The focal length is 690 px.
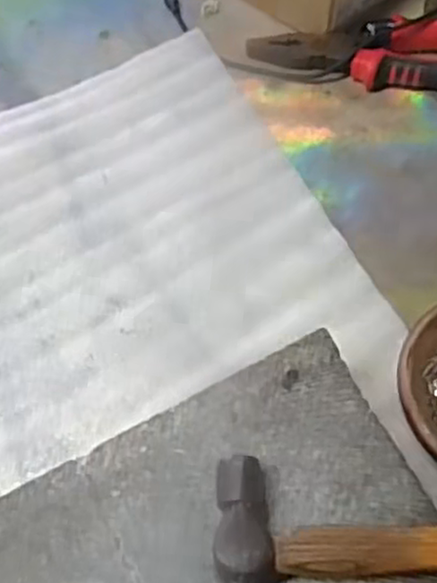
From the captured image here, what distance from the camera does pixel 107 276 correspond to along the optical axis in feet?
1.38

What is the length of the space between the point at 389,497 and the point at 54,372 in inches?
7.55

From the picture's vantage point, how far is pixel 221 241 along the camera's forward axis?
0.43m

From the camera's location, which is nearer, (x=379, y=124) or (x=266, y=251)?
(x=266, y=251)

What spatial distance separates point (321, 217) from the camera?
1.426ft

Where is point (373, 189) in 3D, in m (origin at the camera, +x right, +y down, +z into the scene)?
(0.104, -0.068, 0.457)

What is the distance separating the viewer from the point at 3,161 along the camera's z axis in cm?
45.9

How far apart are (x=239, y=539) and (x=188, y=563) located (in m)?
0.03

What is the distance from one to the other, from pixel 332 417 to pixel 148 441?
8.3 cm

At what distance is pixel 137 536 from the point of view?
288 mm

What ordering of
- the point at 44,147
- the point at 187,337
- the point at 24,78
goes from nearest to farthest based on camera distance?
the point at 187,337, the point at 44,147, the point at 24,78

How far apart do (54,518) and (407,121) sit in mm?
353

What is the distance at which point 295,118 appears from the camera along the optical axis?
482 millimetres

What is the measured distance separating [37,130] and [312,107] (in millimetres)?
192

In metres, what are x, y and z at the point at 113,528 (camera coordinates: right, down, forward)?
(-0.043, 0.098, 0.290)

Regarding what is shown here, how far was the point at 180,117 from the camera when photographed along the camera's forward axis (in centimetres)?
49.0

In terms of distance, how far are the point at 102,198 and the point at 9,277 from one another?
0.08 meters

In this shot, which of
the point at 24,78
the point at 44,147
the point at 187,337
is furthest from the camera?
the point at 24,78

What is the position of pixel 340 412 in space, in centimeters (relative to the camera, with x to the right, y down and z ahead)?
(5.5, 5.4, 31.2)

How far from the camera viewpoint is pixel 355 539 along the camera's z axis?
10.67 inches

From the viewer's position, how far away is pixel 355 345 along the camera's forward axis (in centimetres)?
39.0

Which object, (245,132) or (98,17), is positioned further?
(98,17)
